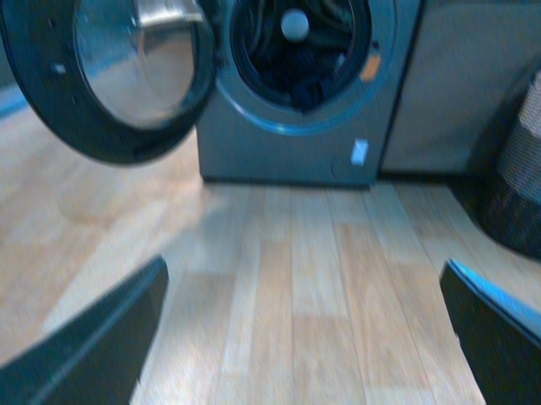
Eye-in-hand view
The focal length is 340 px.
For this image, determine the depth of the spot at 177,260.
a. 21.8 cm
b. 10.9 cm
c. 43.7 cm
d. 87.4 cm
d. 87.4 cm
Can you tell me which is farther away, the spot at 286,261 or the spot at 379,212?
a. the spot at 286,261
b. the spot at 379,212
b. the spot at 379,212
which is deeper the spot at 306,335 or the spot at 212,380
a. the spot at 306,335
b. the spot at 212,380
a. the spot at 306,335
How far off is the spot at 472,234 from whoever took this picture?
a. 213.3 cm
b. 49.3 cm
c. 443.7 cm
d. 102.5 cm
d. 102.5 cm
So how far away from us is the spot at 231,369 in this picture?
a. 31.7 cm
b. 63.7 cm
b. 63.7 cm
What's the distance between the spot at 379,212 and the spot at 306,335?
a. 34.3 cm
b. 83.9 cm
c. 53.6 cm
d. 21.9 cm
c. 53.6 cm
